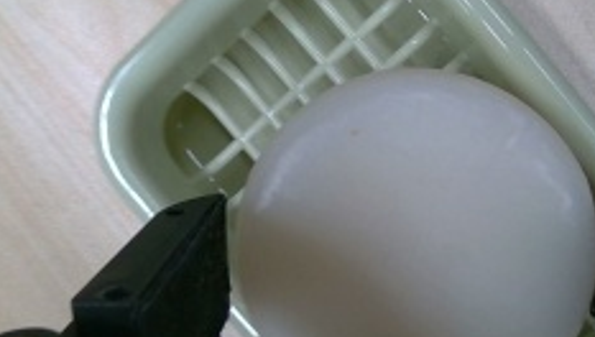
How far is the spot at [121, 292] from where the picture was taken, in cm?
Close to 7.1cm.
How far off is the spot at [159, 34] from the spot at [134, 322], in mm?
Close to 67mm.
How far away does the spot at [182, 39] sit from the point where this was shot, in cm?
Roughly 11.5cm.
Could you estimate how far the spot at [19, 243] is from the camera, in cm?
The depth is 16.6cm.
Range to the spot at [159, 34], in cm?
I'd say 11.6cm.
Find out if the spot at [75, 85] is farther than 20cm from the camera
Nope.
